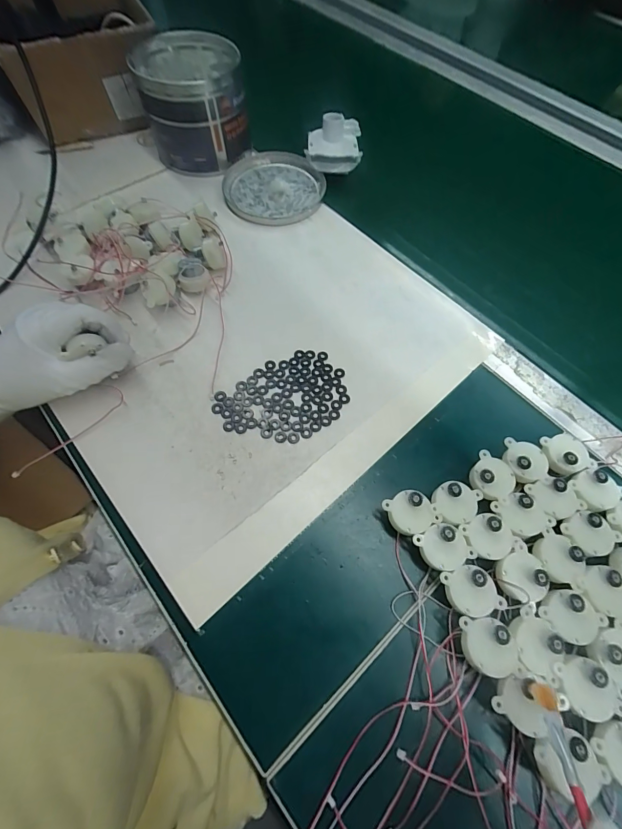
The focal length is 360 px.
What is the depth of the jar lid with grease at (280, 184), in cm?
48.2
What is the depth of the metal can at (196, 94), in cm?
47.3
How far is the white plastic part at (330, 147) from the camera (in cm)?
49.8
